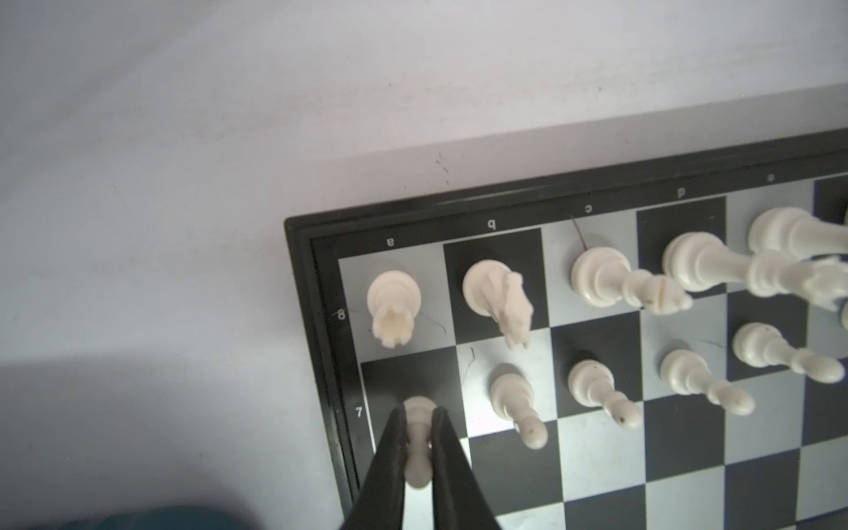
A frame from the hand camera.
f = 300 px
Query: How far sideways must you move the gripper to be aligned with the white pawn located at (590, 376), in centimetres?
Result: right by 6.2
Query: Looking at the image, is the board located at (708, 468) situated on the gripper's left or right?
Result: right
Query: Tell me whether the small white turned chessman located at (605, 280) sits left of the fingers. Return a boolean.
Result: False
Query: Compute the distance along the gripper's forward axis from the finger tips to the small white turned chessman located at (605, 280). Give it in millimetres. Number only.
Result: 21
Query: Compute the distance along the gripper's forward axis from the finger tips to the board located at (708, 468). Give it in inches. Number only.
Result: 0.5
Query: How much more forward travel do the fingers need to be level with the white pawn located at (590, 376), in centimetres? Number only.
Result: 1.6
